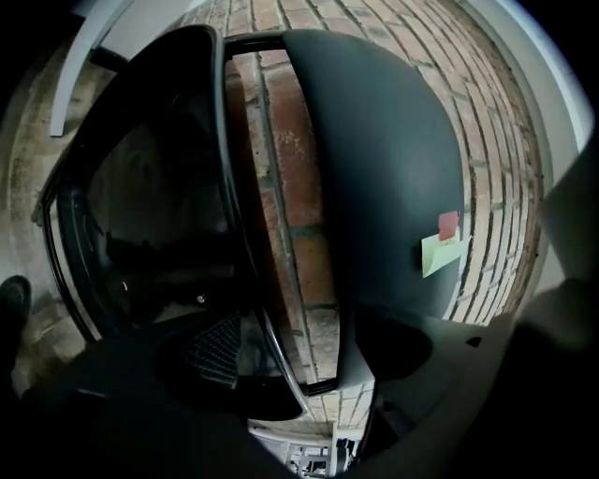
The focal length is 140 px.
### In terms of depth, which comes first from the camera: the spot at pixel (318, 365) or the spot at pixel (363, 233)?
The spot at pixel (363, 233)

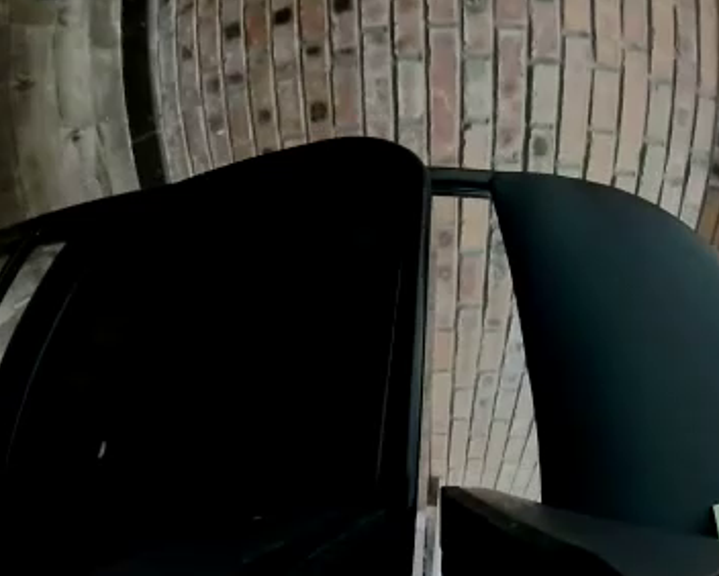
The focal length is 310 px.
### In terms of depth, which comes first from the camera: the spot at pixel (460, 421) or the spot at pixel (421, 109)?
The spot at pixel (421, 109)

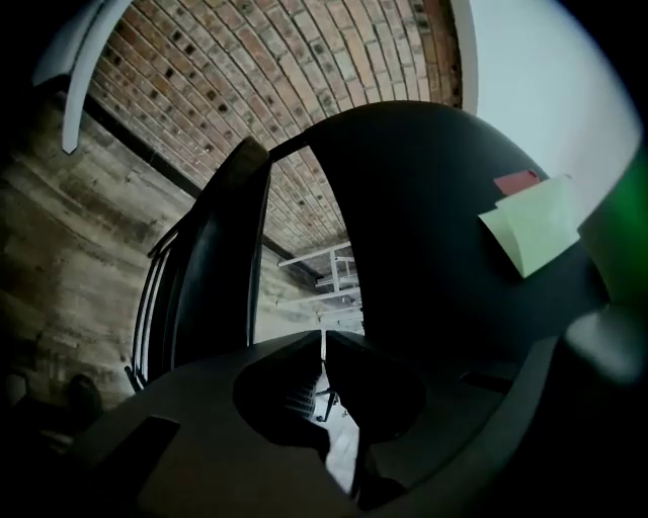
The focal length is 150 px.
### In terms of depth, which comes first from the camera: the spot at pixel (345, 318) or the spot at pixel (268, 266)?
The spot at pixel (268, 266)

